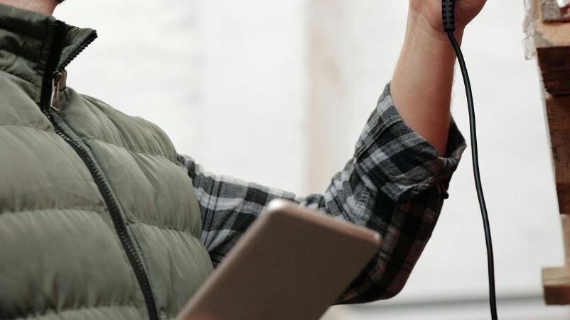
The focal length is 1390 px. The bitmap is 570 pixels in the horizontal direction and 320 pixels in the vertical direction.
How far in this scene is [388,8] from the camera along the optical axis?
6.35 metres

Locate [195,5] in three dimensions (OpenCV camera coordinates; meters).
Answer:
(-0.43, -0.74, 6.63)

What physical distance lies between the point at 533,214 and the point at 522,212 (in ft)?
0.15

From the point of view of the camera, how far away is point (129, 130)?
2213mm

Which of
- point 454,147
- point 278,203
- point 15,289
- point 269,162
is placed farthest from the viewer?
point 269,162

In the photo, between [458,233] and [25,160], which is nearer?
[25,160]

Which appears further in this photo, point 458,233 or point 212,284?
point 458,233

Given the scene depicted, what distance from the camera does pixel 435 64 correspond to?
218 cm

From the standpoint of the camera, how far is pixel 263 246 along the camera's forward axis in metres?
1.40

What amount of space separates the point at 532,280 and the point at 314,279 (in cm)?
446

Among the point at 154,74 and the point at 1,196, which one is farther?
the point at 154,74

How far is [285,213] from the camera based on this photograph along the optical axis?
4.48ft

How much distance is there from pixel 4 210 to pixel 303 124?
4124mm

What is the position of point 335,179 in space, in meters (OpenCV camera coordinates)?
(0.08, 0.03, 2.34)

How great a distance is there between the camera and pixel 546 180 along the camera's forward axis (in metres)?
5.97

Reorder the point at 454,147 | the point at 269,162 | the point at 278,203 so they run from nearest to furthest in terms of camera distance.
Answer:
the point at 278,203, the point at 454,147, the point at 269,162

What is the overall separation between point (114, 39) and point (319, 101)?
1180 mm

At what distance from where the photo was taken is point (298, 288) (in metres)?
1.55

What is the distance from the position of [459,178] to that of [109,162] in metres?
4.06

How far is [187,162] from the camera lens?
8.03 ft

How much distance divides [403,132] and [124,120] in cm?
44

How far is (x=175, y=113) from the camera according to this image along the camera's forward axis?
21.4 feet

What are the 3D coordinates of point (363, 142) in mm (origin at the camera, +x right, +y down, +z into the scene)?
(124, -27, 2238)
